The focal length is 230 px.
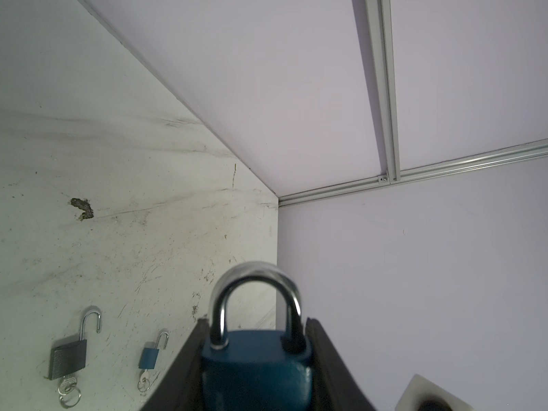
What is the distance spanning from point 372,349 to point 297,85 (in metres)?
0.652

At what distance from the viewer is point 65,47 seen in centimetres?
29.7

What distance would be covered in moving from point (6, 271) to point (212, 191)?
0.353m

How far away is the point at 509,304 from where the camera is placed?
1.844ft

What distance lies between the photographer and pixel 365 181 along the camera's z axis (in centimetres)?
78.3

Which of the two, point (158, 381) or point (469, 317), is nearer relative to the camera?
point (158, 381)

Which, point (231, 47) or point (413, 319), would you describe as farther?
point (413, 319)

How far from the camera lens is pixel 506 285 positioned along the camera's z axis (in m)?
0.574

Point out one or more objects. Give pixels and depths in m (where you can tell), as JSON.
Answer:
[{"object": "black padlock", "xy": [67, 357], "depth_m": 0.247}, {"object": "shackle", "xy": [255, 302]}, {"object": "table", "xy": [43, 160], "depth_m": 0.259}, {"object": "small blue padlock", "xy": [149, 357], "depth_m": 0.332}]

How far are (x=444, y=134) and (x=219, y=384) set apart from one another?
2.320 feet

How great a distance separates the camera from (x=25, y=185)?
24.2 cm

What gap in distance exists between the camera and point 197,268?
456 millimetres

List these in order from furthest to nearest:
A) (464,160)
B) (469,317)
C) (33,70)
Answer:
(464,160)
(469,317)
(33,70)

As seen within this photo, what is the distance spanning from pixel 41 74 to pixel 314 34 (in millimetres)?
398

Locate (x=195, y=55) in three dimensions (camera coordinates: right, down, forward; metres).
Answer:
(-0.150, -0.265, 0.425)

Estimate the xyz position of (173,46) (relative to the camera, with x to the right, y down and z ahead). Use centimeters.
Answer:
(-18.5, -27.3, 41.0)

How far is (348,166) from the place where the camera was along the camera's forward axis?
733 millimetres

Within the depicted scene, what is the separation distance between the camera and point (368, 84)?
0.478m
